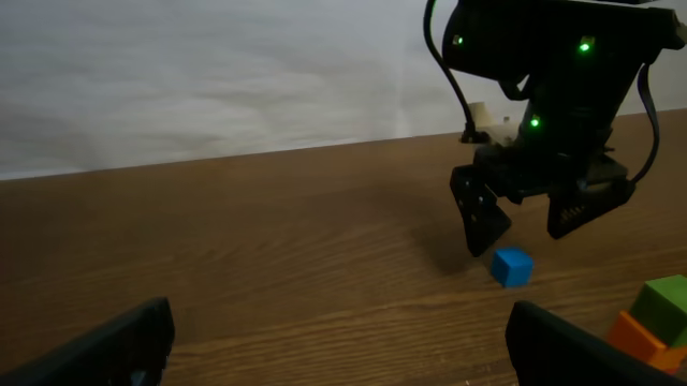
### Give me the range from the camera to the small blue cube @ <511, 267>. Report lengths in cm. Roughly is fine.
about 33cm

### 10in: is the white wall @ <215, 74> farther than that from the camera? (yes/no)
yes

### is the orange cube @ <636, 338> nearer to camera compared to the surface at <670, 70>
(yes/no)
yes

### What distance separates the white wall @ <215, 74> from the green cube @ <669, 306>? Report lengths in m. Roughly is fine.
about 0.59m

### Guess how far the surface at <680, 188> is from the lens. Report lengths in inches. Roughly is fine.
about 19in

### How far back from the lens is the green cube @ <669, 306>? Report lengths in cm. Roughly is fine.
about 20cm

